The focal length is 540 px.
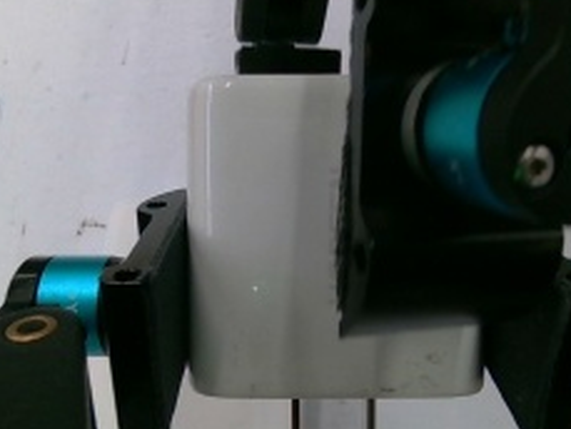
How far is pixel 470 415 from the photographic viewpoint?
223mm

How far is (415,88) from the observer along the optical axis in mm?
77

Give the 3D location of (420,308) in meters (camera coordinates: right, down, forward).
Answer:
(0.019, 0.014, 0.078)

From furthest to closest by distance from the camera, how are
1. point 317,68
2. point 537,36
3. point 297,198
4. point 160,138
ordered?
point 160,138 > point 317,68 > point 297,198 > point 537,36

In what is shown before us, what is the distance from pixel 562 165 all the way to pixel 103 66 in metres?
0.274

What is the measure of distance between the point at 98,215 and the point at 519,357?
0.224m

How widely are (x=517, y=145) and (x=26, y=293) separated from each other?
0.241ft

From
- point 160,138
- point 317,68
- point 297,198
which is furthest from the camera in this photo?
point 160,138

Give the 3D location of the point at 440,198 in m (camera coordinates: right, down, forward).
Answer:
(0.023, -0.002, 0.080)

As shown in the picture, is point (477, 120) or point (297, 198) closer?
point (477, 120)

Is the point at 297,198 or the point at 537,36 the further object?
the point at 297,198

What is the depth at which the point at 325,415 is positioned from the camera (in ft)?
0.747

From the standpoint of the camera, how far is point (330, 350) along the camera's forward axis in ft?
0.297

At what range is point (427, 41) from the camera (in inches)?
3.02

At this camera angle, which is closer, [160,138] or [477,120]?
[477,120]

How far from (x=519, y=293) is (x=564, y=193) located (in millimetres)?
18

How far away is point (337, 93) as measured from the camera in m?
0.087

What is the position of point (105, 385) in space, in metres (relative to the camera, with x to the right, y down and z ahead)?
(-0.071, 0.068, 0.212)

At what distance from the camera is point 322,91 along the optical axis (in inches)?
3.41

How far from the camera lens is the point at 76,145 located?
0.911 feet

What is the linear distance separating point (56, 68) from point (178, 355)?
254mm

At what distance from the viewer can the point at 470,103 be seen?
6.6 centimetres

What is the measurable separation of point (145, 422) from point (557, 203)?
0.063m
